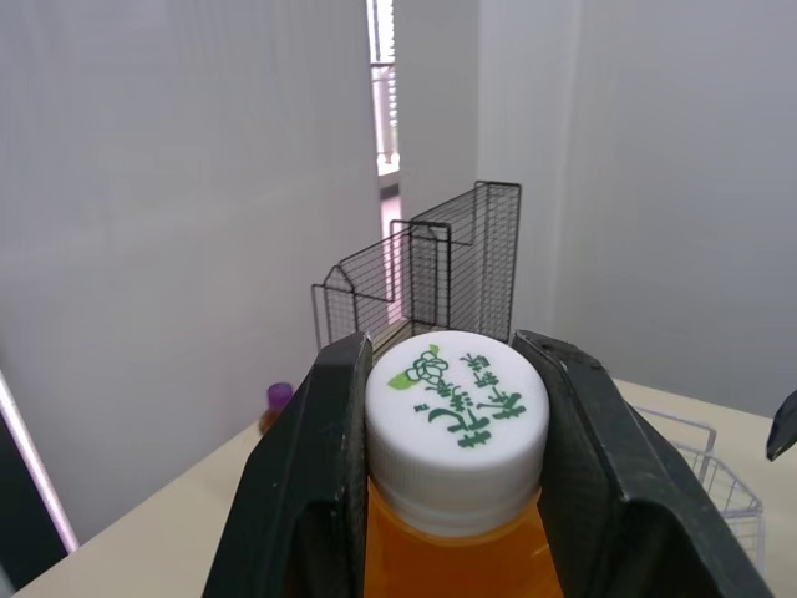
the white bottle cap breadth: 27 millimeters
